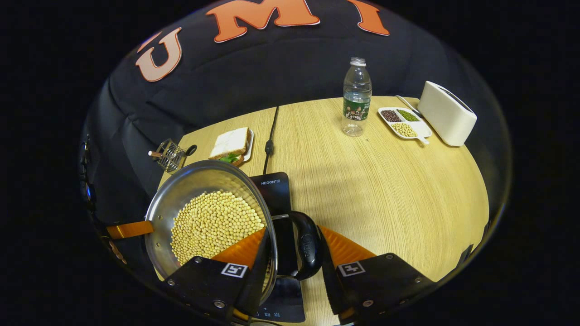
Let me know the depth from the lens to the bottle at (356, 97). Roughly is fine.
246mm
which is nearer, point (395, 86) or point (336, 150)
point (336, 150)
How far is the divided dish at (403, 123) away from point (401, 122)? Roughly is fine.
10mm
